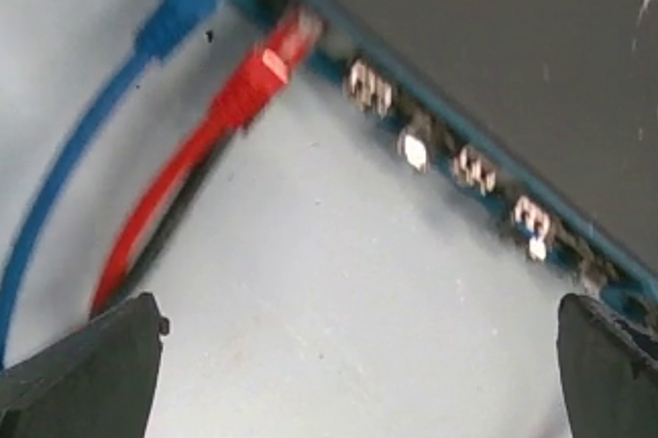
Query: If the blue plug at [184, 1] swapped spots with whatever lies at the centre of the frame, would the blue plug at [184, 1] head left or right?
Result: right
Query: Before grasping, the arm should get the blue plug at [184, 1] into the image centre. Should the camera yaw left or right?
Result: left
